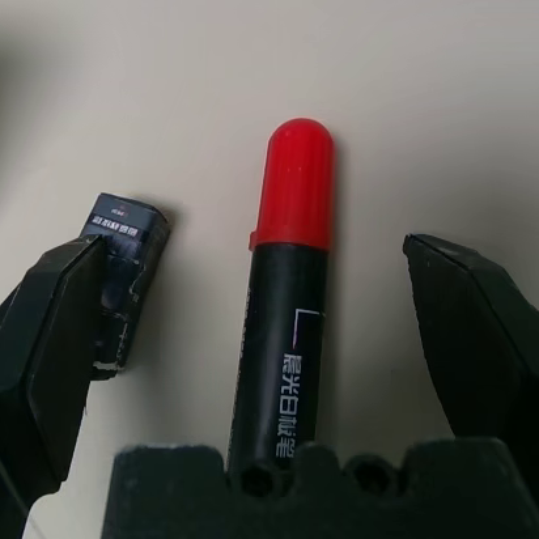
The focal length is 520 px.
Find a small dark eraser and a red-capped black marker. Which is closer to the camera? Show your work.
Small dark eraser: at (136, 230), depth ≈ 12.3 cm
Red-capped black marker: at (275, 404), depth ≈ 10.2 cm
Depths: 10.2 < 12.3
Closer: red-capped black marker
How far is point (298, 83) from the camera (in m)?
0.136
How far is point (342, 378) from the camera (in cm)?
11.6
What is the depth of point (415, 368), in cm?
11.5
